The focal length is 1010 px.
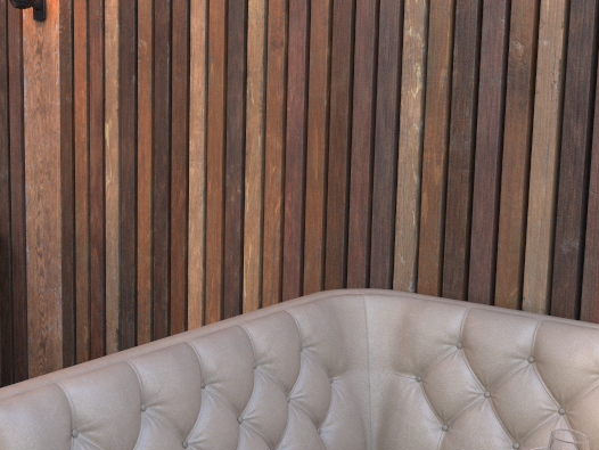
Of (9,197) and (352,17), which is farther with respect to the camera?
(9,197)

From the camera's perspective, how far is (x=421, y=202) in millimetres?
3503

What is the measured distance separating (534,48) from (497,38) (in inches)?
4.9

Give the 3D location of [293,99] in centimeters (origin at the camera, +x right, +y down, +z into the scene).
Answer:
(-2, -47, 376)

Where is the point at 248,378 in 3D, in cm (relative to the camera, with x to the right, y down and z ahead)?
(-15, 44, 290)

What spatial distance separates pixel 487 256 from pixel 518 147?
38cm

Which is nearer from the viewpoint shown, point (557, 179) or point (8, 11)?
point (557, 179)

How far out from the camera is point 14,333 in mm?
4848

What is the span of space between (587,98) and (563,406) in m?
0.94

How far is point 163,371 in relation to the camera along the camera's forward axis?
2.65 m

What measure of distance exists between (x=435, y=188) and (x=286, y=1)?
91cm

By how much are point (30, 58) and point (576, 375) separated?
2847 millimetres

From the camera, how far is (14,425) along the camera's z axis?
88.2 inches

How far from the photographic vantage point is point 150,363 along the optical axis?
2.64 meters

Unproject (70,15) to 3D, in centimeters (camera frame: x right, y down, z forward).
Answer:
(-101, -92, 438)

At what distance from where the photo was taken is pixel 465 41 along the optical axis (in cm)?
334

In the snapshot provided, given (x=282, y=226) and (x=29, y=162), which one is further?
(x=29, y=162)

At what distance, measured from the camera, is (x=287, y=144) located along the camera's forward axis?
3796mm

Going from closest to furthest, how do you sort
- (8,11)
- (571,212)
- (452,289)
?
1. (571,212)
2. (452,289)
3. (8,11)

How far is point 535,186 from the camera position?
3.27 metres

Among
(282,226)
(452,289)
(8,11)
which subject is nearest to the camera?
(452,289)

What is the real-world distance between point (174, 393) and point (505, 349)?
3.57ft

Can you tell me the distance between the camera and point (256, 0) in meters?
3.80
